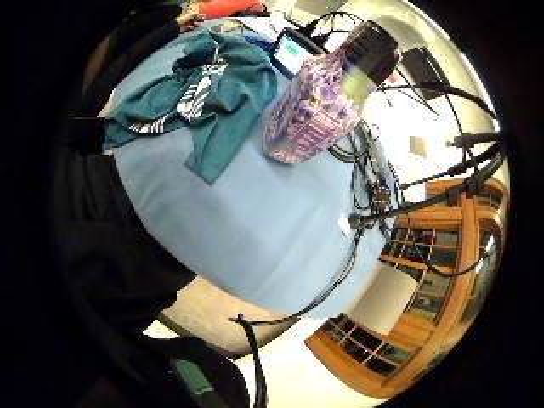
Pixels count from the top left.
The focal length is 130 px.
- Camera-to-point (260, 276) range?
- 19.5 centimetres
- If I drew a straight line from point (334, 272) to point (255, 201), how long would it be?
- 23.3 centimetres
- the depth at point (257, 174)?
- 19.7 centimetres
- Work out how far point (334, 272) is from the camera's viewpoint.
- 24.3 centimetres
